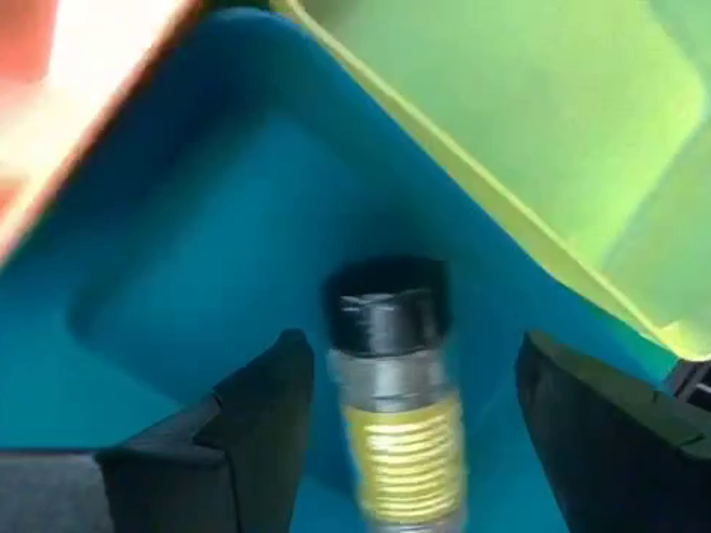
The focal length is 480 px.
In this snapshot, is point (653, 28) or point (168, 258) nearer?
point (168, 258)

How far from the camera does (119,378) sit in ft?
0.584

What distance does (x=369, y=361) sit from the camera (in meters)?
0.162

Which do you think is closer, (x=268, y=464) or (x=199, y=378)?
(x=268, y=464)

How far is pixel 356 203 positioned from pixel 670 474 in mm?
138

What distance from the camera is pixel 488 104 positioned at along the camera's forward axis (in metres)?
0.184

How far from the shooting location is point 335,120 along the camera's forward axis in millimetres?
149

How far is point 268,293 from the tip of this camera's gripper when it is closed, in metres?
0.088

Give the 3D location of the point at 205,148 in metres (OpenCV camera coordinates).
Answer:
(-0.050, -0.039, 0.162)

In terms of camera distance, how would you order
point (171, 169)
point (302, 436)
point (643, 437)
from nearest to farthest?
1. point (643, 437)
2. point (302, 436)
3. point (171, 169)

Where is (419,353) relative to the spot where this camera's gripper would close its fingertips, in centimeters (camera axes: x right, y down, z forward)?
(0.8, 0.9, 5.1)

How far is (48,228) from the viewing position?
5.71 inches

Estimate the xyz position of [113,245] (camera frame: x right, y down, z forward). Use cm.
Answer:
(-8.1, -0.7, 16.2)

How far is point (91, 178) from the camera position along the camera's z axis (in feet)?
0.462

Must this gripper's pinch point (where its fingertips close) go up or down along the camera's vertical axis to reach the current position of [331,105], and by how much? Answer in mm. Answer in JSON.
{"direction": "up", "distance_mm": 66}

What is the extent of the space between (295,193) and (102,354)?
91 millimetres

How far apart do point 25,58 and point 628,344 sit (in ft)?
0.702

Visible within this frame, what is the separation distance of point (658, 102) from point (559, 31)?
0.191 feet

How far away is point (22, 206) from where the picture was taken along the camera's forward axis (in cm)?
8.3

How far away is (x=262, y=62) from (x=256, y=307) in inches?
3.51

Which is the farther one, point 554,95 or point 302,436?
point 554,95

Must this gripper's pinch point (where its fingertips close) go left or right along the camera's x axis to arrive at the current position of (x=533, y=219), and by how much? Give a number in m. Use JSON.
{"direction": "right", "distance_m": 0.036}

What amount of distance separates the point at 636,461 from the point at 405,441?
4.34 inches

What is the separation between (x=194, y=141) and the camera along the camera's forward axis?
0.159 metres

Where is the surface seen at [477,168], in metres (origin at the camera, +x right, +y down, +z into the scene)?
(0.032, -0.026, 0.124)

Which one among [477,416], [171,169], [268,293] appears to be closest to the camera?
[171,169]

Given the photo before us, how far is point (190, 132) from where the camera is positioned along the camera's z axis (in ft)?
0.512
